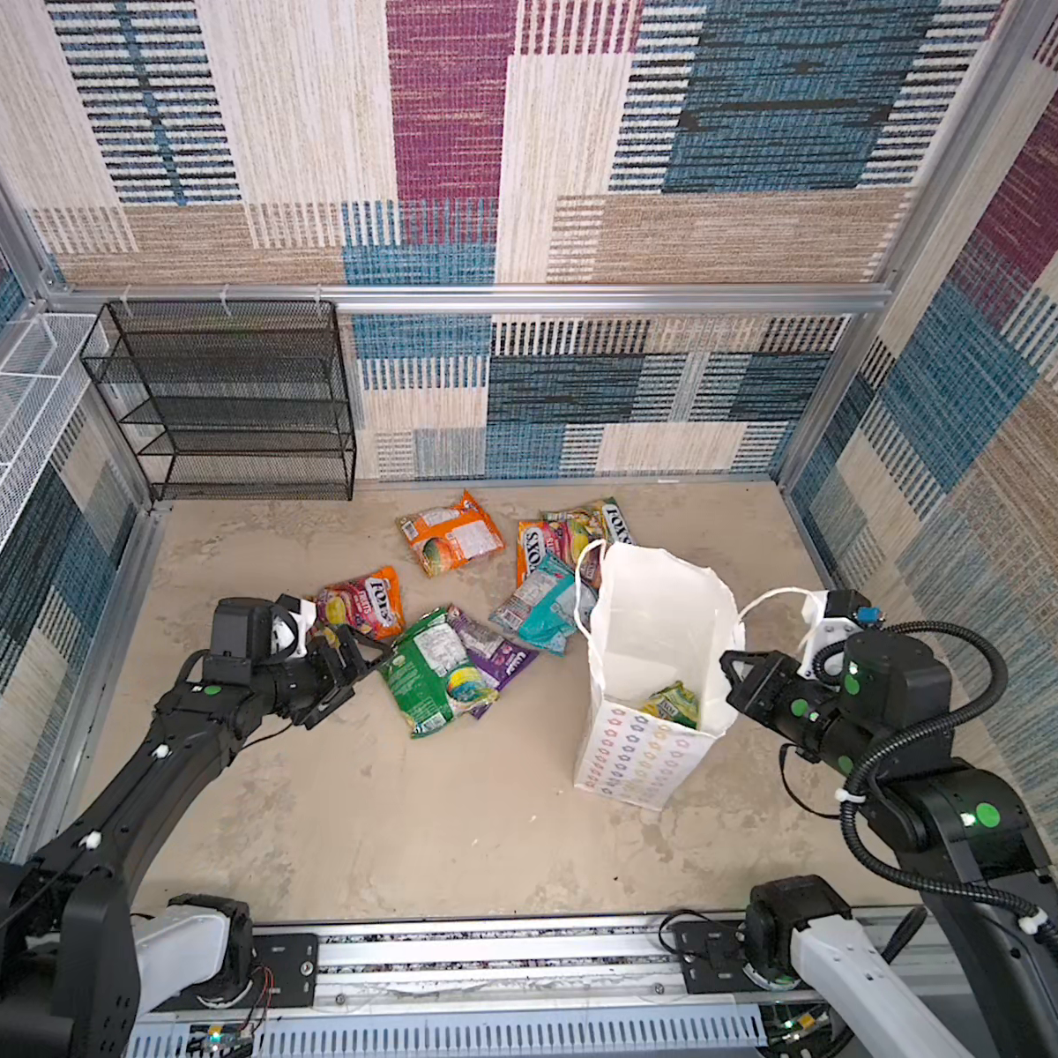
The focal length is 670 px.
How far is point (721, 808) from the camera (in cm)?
86.6
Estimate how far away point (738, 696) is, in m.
0.615
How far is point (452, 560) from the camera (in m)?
1.100
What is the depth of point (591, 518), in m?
1.124
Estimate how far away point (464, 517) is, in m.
1.155
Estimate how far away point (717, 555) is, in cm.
113.7
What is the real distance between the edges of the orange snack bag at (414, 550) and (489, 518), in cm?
14.3
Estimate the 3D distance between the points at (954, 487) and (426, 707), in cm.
75.6
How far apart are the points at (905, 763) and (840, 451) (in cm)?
78.3
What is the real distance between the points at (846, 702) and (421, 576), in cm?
67.6
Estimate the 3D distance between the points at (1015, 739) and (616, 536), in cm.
56.3
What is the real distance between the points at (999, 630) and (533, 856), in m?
0.628
